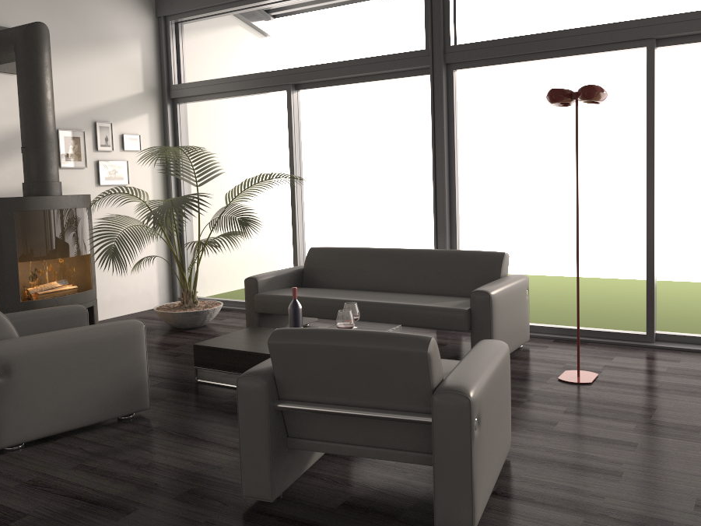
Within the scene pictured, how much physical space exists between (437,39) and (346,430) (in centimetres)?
390

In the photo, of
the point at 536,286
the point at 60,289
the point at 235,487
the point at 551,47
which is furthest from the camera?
the point at 536,286

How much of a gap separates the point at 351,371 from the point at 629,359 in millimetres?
2877

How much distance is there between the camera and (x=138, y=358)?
3.84 metres

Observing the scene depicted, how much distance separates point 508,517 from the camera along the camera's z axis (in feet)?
8.58

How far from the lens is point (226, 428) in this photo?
144 inches

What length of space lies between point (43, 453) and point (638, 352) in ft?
12.7

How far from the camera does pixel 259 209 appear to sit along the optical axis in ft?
28.8

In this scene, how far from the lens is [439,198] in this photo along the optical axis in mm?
5770

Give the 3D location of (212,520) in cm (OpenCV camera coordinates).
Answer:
(-53, 98, 268)

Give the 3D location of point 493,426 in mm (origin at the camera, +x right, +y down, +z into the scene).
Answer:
(558, 638, 2708)

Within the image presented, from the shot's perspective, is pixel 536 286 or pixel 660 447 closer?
pixel 660 447

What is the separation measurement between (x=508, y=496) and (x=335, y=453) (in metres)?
0.71

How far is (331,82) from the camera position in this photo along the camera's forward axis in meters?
6.36

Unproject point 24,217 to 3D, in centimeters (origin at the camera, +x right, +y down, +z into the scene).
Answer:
(-252, -35, 534)

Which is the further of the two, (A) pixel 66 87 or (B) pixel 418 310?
(A) pixel 66 87

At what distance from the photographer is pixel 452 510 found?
2.45 m

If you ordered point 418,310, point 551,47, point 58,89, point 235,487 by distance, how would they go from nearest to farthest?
point 235,487, point 418,310, point 551,47, point 58,89

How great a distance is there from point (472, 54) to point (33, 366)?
393cm

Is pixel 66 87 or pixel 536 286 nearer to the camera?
pixel 66 87

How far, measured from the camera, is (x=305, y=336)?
2613mm

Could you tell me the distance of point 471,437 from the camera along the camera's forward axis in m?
2.40

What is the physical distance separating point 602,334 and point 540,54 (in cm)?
220
